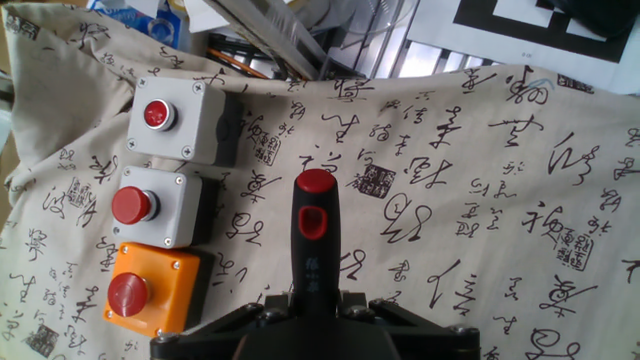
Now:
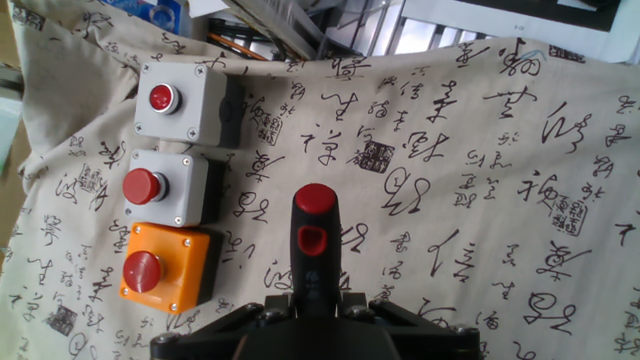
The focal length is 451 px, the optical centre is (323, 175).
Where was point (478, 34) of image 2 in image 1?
[484, 60]
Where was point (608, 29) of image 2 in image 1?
[618, 60]
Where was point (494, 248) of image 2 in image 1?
[496, 280]
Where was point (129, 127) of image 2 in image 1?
[122, 141]
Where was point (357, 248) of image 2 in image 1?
[353, 275]
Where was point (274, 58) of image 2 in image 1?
[275, 76]
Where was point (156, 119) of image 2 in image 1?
[150, 136]
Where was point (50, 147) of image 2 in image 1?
[39, 159]
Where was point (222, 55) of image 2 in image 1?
[221, 72]
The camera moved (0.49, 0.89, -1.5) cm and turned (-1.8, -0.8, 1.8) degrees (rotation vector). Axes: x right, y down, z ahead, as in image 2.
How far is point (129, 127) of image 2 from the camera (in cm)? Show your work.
In image 1: (122, 141)
Lens distortion: small
Without the rotation = (122, 141) rotated by (1.8, 0.8, -1.8) degrees = (128, 133)
Disparity in y = 133 - 127 = 6 px, too small to triangulate
Estimated depth ≈ 53.7 cm
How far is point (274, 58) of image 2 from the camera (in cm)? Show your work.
In image 1: (275, 76)
Lens distortion: small
Without the rotation = (275, 76) rotated by (1.8, 0.8, -1.8) degrees = (278, 63)
Disparity in y = 63 - 58 = 5 px, too small to triangulate
Estimated depth ≈ 50.0 cm
